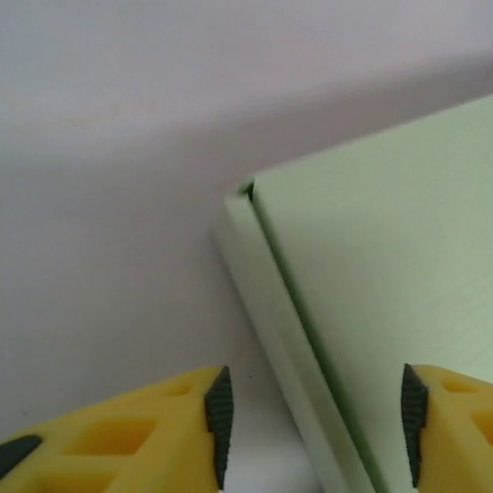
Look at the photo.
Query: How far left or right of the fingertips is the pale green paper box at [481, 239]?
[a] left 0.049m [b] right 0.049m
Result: b
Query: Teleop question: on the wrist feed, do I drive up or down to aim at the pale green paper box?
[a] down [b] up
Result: b
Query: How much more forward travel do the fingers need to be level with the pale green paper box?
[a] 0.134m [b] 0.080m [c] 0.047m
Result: c
